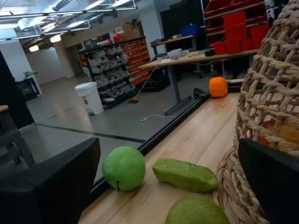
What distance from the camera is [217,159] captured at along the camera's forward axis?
40.0 centimetres

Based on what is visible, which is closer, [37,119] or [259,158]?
[259,158]

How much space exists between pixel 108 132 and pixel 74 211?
301.5 centimetres

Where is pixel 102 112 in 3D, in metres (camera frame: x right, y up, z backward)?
(-0.959, -0.007, -4.099)

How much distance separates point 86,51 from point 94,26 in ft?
7.59

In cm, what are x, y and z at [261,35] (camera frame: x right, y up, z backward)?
(111.3, 76.0, -196.7)

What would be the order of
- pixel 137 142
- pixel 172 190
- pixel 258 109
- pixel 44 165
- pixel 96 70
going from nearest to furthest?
pixel 44 165 → pixel 258 109 → pixel 172 190 → pixel 137 142 → pixel 96 70

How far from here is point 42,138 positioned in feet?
11.47

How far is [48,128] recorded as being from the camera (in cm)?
391.5

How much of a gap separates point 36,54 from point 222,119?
20.166 feet

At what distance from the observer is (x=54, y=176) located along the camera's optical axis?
0.07m

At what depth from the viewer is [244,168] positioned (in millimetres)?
100

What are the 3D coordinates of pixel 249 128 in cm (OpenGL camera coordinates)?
(11.6, -2.0, -22.9)

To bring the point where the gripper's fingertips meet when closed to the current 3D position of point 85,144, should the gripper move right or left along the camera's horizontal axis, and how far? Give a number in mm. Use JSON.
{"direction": "left", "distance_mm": 43}

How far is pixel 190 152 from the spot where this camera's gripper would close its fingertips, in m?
0.36

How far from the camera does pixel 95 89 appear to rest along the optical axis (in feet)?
12.65

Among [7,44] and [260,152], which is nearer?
[260,152]

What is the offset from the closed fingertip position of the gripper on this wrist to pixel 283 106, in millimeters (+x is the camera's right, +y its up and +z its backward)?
(114, 26, -77)

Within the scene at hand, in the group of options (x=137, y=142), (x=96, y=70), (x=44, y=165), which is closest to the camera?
(x=44, y=165)

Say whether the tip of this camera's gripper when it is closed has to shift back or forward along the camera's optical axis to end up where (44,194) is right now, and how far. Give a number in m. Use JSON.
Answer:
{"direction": "back", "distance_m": 0.048}

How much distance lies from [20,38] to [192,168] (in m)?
6.41

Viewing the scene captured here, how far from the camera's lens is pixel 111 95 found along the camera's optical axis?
4.34 m

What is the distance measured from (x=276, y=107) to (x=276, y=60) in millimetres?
52

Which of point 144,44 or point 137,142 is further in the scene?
point 144,44

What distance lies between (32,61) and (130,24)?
286.0 centimetres

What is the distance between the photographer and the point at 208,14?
3.65m

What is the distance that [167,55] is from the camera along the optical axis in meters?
3.05
